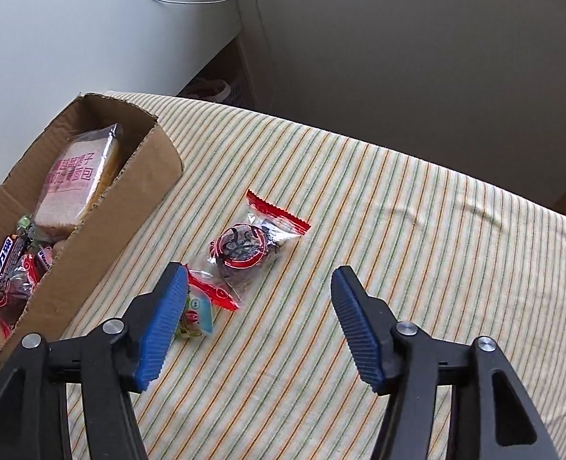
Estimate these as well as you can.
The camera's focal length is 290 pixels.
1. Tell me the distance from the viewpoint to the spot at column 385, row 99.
approx. 23.2 in
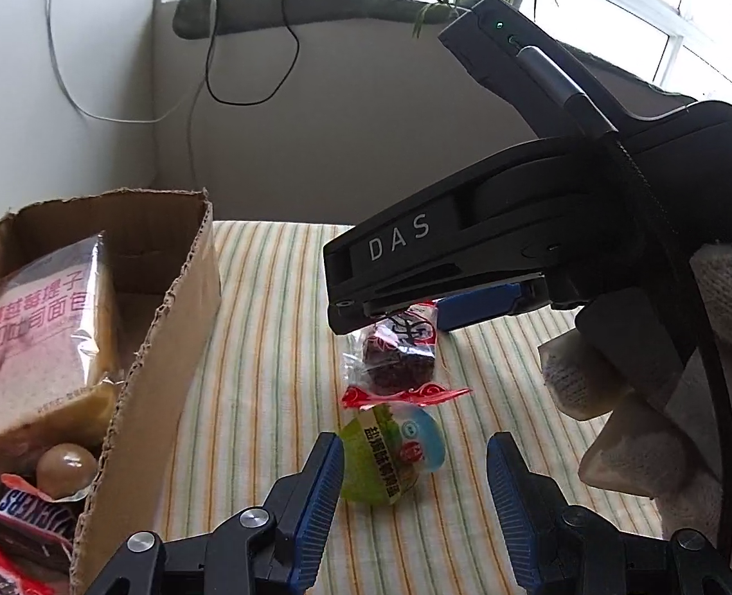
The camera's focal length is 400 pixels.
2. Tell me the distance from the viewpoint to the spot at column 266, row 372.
approx. 7.3 in
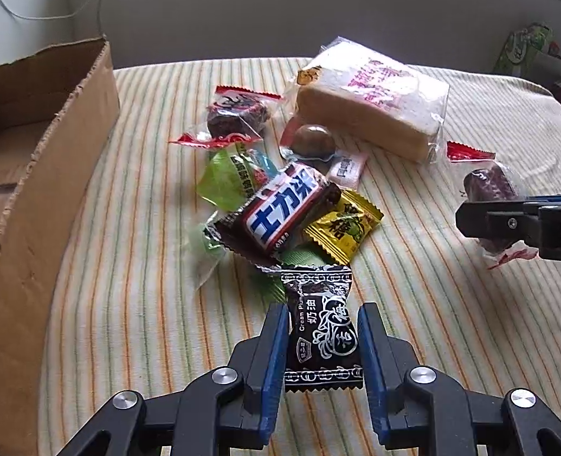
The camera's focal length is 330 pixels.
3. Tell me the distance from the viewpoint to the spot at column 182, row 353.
approx. 5.3 in
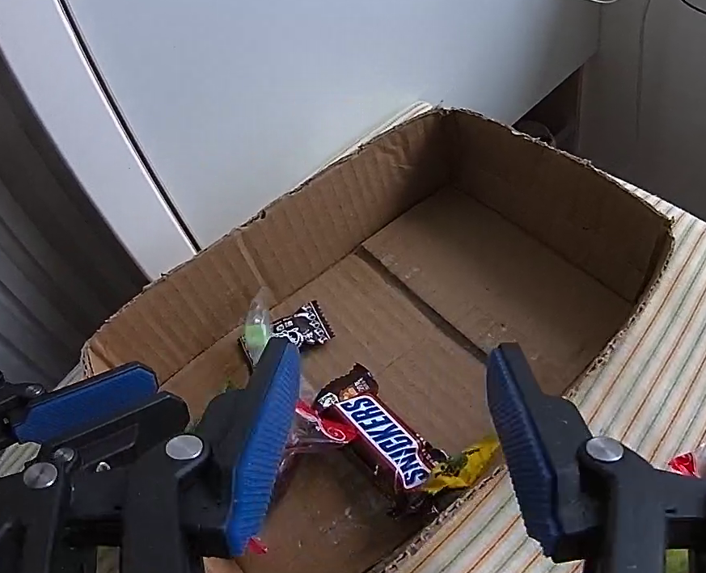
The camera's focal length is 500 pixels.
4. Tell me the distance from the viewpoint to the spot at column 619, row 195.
approx. 8.5 in
